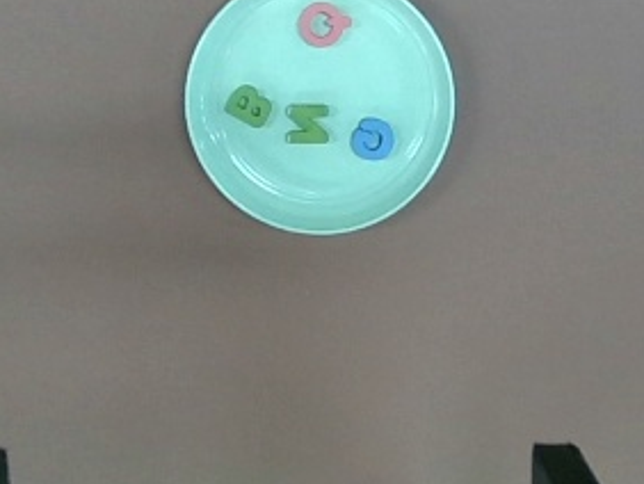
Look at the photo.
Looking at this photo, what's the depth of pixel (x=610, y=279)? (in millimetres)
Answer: ~700mm.
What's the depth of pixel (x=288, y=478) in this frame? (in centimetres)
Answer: ~76.7cm.
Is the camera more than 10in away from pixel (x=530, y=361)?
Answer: Yes.
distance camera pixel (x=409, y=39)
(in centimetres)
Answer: ~64.1cm.
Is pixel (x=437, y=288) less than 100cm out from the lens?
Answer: Yes.
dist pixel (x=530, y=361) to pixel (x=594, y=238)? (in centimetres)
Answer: ~11.3cm.
